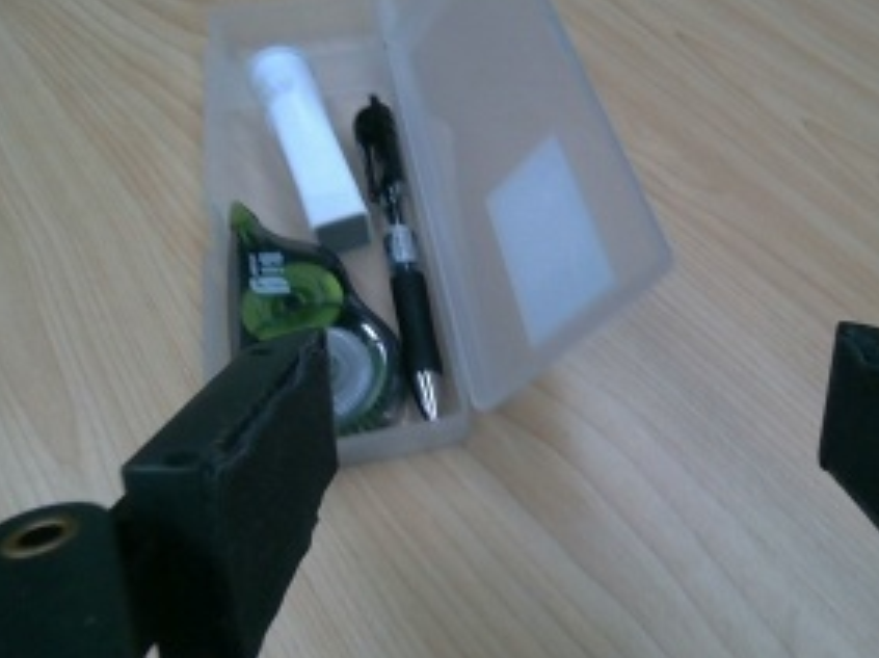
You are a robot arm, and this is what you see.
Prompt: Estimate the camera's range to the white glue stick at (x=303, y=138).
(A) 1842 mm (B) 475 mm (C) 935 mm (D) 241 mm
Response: D

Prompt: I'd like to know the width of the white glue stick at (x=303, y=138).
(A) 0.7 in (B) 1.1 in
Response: A

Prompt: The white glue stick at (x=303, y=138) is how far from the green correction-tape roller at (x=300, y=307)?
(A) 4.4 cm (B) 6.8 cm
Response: B

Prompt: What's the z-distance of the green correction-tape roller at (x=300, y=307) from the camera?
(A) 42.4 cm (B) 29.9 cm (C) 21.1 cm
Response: C

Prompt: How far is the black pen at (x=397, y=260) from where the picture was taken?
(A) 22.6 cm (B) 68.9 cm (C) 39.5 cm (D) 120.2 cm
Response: A

